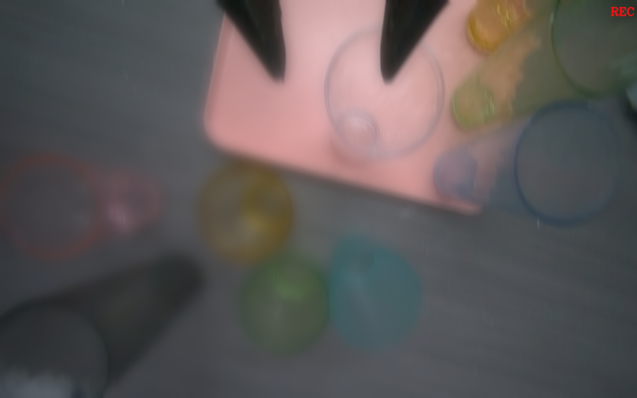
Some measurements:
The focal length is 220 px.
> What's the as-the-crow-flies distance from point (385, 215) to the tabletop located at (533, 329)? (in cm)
26.5 centimetres.
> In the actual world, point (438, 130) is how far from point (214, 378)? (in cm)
43.4 centimetres.
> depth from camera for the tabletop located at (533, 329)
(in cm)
31.7 centimetres.
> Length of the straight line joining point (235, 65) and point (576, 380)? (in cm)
62.9 centimetres.
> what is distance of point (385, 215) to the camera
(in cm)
30.0 centimetres.
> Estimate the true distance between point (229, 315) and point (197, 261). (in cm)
8.0 centimetres.
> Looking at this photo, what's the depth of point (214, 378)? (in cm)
30.0 centimetres.
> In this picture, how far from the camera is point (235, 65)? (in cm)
28.1 centimetres.
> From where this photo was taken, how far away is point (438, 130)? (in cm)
29.7 centimetres.
